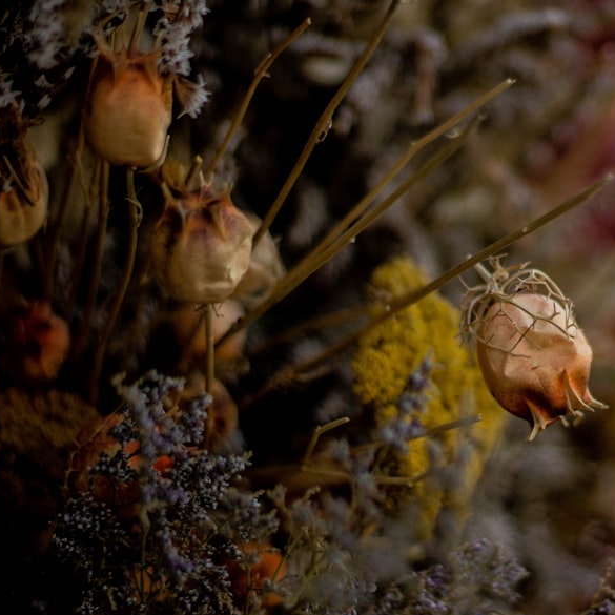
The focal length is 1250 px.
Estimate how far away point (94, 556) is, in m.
0.226
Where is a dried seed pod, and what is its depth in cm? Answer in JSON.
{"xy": [530, 347], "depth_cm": 22.8}
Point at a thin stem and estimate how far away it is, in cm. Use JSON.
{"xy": [419, 292], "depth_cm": 24.0}
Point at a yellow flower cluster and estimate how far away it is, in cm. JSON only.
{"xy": [443, 389], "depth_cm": 27.5}
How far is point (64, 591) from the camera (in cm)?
23.4
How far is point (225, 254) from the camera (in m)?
0.219
